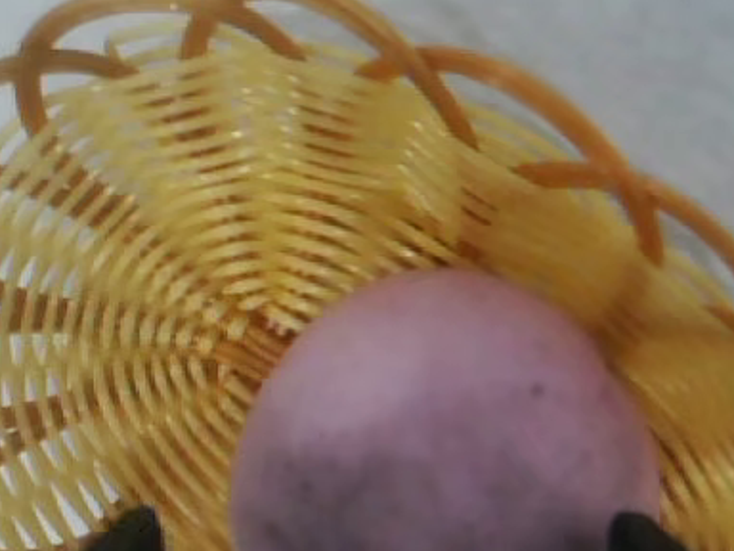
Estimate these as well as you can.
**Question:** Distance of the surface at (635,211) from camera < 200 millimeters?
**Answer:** yes

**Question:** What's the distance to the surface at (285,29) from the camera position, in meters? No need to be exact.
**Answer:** about 0.17 meters

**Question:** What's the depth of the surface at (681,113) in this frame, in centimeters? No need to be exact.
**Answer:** about 16 centimeters

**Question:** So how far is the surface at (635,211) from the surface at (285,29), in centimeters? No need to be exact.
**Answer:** about 8 centimeters

